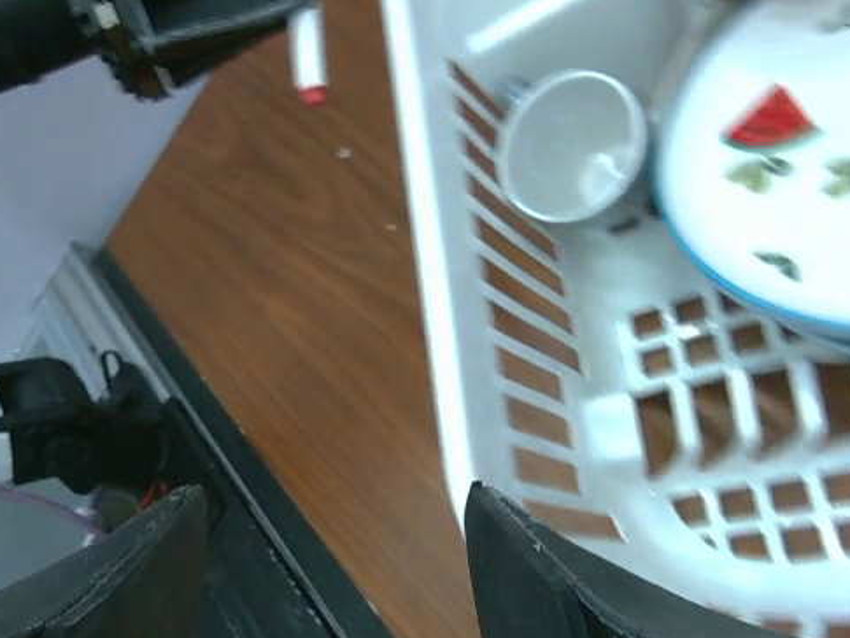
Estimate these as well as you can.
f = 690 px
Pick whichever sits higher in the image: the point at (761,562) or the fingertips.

the fingertips

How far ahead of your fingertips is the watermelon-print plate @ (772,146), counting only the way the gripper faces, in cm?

19

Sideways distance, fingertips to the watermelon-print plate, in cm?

right 18

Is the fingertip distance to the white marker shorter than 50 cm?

yes

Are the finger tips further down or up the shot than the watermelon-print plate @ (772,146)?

down

